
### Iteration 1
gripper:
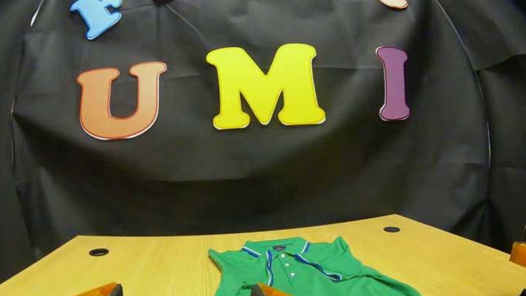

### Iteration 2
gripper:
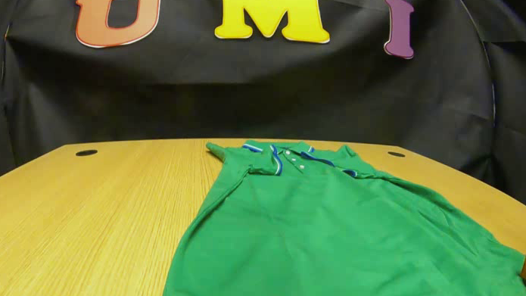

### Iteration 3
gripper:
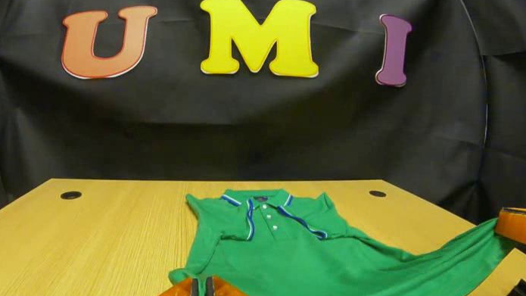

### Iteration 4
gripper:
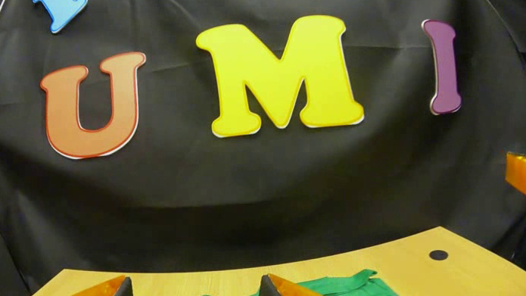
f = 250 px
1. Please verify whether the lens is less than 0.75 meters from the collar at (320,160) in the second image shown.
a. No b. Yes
b.
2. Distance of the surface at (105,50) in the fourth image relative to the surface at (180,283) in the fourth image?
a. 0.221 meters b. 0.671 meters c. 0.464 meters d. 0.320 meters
b.
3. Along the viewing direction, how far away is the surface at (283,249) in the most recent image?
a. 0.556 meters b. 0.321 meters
a.
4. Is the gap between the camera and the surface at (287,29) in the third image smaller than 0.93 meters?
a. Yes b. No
a.
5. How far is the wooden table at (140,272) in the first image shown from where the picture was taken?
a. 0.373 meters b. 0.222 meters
a.
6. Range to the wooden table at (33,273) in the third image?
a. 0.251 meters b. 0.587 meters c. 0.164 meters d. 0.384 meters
c.
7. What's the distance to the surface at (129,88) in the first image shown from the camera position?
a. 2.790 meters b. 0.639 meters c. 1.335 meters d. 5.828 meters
b.
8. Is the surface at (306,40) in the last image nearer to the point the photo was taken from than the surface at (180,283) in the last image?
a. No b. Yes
a.
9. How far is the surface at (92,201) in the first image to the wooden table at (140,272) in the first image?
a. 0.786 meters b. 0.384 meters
b.
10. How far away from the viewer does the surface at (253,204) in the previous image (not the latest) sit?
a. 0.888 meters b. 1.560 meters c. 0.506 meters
c.
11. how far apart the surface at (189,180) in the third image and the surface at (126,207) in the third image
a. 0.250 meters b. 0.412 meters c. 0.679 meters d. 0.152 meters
a.
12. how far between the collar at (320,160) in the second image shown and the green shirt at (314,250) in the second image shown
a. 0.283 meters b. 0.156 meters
a.
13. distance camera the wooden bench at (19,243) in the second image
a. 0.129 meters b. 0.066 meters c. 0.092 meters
a.
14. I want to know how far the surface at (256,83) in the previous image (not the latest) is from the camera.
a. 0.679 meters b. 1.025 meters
a.
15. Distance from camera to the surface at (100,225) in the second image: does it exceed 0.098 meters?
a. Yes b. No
a.
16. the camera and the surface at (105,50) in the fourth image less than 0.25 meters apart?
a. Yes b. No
b.
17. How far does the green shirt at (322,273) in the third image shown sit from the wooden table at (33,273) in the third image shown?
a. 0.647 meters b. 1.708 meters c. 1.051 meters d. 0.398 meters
d.
